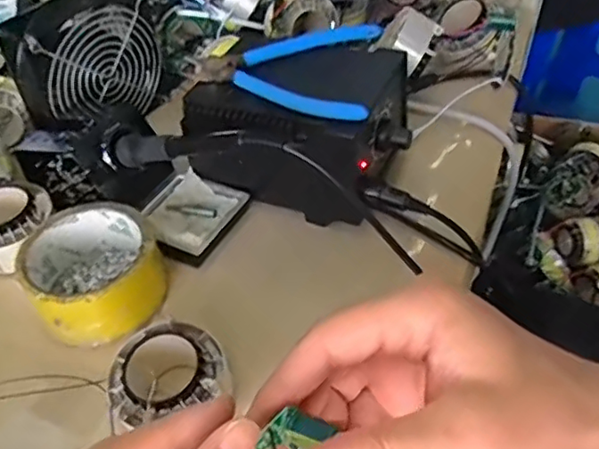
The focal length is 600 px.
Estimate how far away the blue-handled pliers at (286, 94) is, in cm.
43.9
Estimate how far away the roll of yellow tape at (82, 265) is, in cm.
40.2
